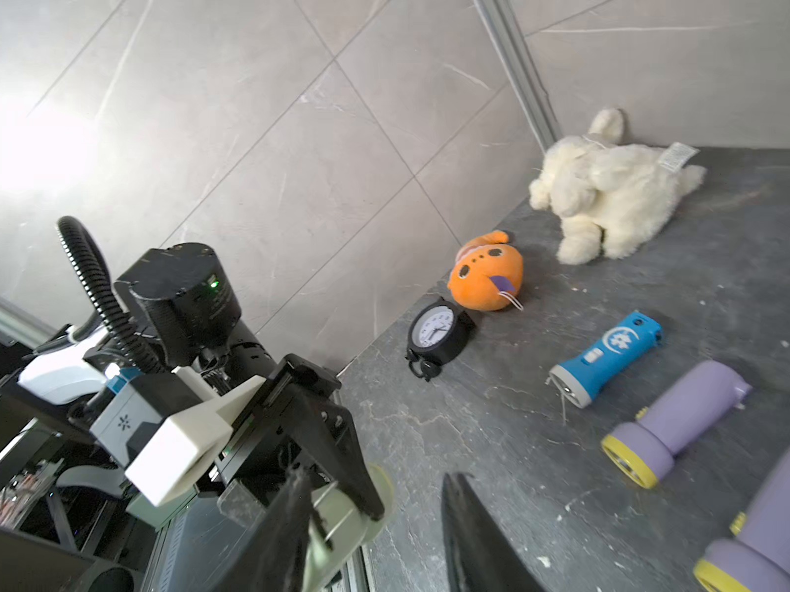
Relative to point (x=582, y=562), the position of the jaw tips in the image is higher.
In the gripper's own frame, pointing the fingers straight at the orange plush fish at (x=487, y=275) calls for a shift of 157 millimetres right and 107 millimetres down.
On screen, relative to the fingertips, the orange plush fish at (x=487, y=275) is higher.
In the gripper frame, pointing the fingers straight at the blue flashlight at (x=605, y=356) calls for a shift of 242 millimetres right and 126 millimetres down.
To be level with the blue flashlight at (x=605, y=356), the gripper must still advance 233 millimetres.
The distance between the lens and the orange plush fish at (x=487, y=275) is 498 millimetres.
